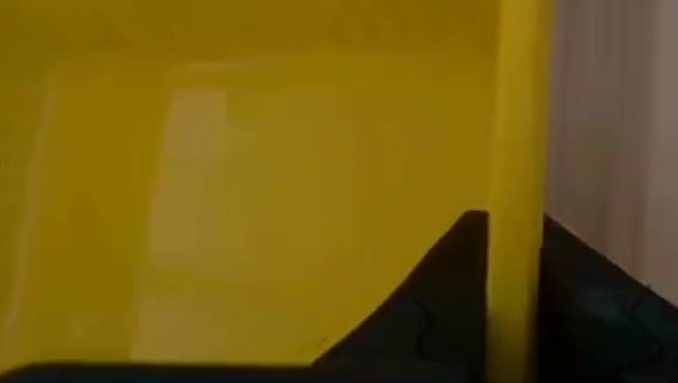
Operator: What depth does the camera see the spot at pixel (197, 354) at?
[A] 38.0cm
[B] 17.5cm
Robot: B
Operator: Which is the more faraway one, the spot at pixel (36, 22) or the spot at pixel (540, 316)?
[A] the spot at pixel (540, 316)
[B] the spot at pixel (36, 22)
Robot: B
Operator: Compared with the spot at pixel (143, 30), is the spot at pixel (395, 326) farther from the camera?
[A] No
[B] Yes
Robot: A
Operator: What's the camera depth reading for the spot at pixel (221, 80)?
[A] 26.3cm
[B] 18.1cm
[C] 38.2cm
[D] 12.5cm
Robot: B
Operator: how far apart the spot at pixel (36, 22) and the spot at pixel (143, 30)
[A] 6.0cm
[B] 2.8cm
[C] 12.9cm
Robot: B
